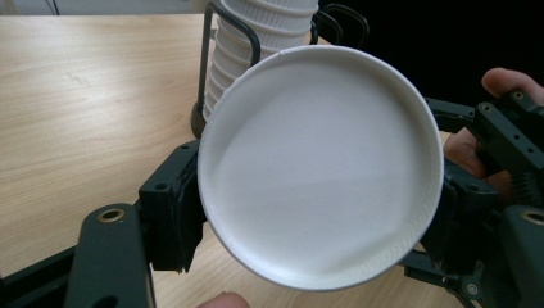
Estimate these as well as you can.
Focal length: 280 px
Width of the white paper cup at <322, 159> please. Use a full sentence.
Edge to edge, the white paper cup at <322, 159> spans 6.8 cm.
